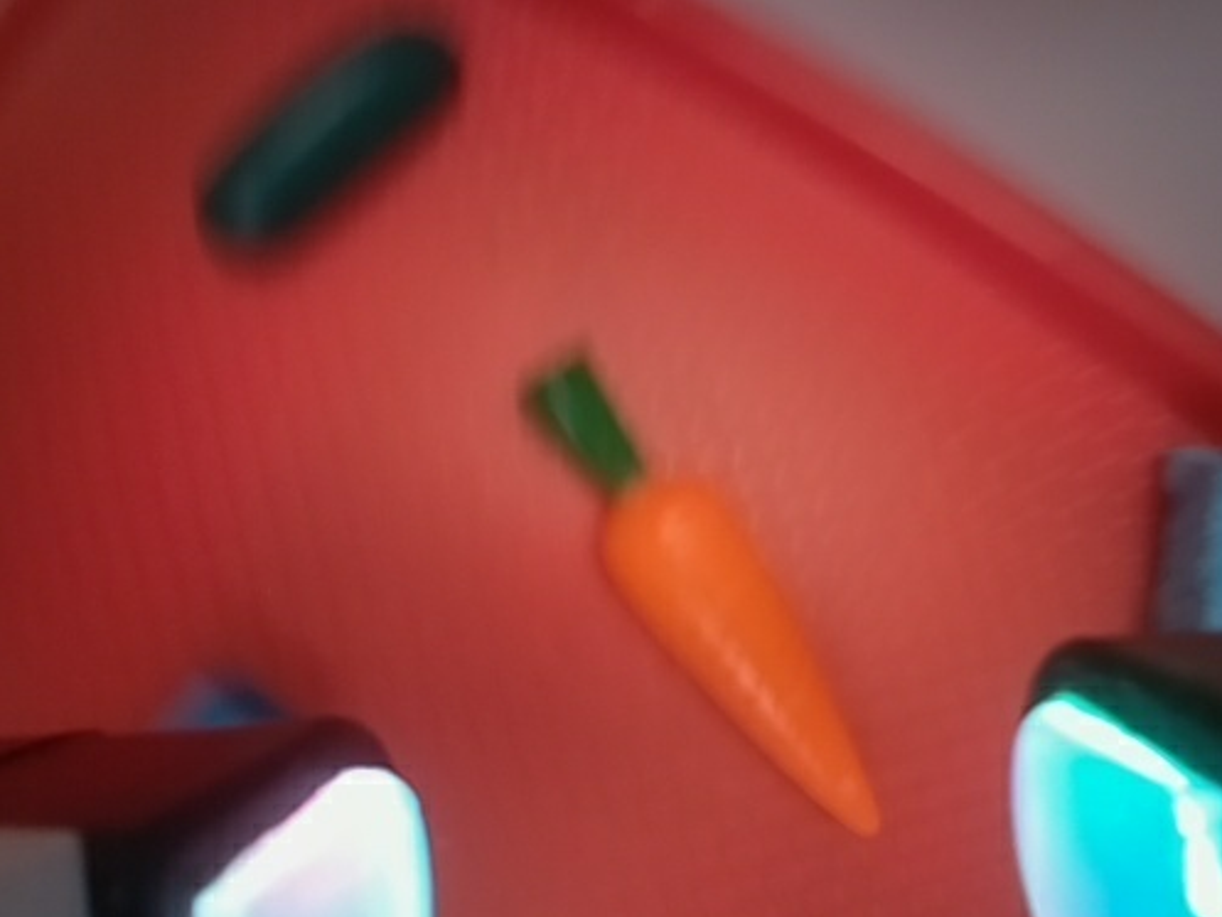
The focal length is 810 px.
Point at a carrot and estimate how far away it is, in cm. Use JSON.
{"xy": [684, 566], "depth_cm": 16.9}
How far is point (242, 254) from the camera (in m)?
0.18
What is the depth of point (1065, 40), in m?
0.20
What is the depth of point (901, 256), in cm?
19.8
